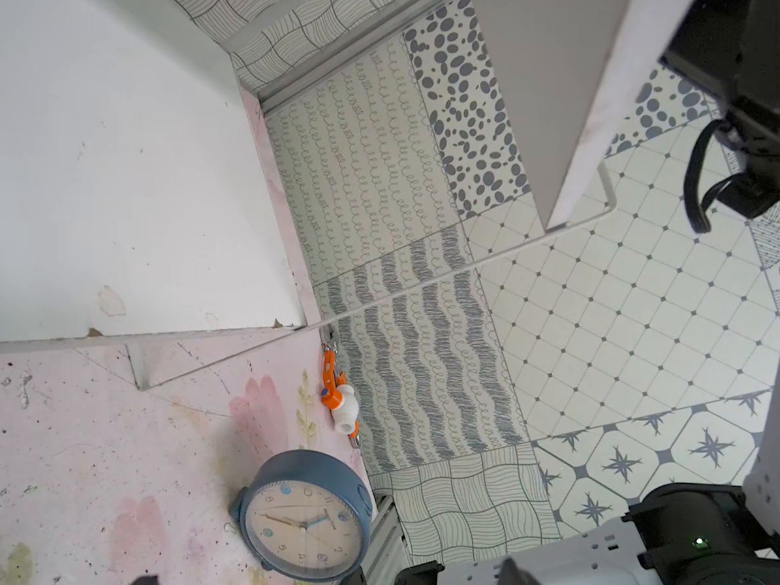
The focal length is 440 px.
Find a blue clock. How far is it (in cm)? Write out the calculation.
Location: (304, 506)
Edges: (256, 475), (360, 561)
Span in the image = sqrt((360 - 256)^2 + (561 - 475)^2) = 135 px
Actual span ≈ 12.4 cm
Distance = focal length * actual span / span in the image = 440 * 12.4 / 135 = 40.4 cm
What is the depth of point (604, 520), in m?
0.679
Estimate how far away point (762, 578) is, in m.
0.312
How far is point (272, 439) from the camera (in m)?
0.525
